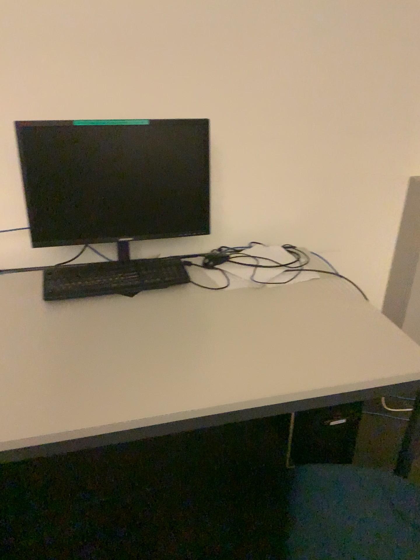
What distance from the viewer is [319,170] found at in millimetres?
1850

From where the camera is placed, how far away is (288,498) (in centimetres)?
105

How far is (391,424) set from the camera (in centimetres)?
197

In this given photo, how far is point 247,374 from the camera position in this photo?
112 centimetres

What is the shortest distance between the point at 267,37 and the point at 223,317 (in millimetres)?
970

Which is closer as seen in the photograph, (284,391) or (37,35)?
(284,391)

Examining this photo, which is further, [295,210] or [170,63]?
[295,210]

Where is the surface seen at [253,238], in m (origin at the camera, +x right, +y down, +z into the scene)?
(0.18, -0.14, 1.90)

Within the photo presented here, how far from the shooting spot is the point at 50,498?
63.8 inches

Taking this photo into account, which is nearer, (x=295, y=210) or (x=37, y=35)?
(x=37, y=35)

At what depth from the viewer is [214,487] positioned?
1672mm

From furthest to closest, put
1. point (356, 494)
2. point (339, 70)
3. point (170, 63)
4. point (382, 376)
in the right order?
point (339, 70), point (170, 63), point (382, 376), point (356, 494)

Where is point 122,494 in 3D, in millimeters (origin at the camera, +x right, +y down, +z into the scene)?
(-307, 781, 1646)

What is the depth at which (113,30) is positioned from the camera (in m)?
1.45

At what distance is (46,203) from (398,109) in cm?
138

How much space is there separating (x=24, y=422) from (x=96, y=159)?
0.75m

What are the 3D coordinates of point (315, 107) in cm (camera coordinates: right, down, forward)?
(39, -62, 173)

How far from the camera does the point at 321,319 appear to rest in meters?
1.35

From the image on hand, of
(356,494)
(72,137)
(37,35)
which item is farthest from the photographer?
(37,35)

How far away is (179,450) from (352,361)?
93 cm

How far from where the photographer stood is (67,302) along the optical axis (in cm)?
141

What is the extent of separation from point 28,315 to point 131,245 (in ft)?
1.75

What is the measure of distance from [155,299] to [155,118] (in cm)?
62
